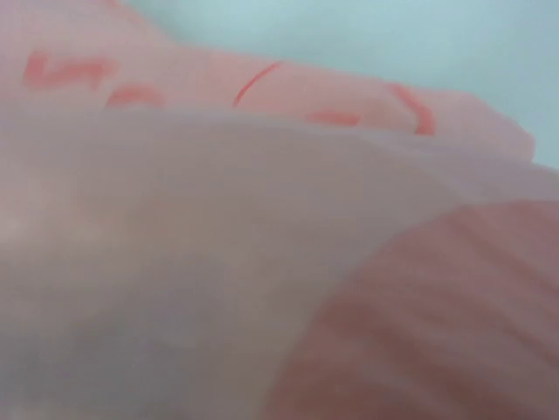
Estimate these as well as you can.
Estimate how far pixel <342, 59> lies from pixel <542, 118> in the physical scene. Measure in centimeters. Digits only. 14.4
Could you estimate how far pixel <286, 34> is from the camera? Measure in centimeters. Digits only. 25.0
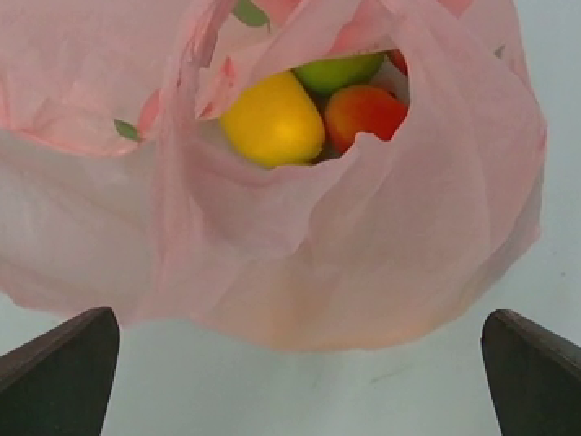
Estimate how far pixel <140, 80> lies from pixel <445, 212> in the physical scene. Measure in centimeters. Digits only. 16.3
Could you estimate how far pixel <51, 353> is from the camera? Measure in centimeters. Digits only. 11.0
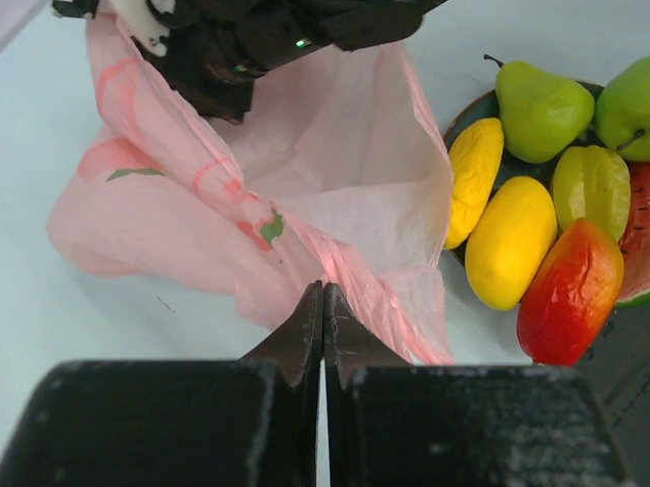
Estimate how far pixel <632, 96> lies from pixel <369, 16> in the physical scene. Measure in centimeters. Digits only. 21.8
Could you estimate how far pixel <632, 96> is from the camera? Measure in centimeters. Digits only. 29.3
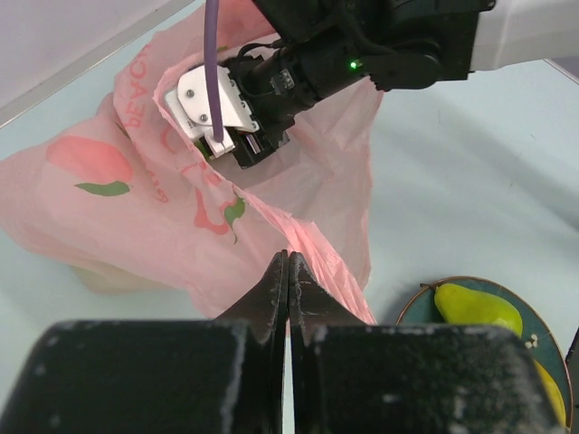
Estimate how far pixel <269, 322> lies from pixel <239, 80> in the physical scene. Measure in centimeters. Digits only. 26.5
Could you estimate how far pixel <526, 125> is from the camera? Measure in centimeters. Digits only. 54.5
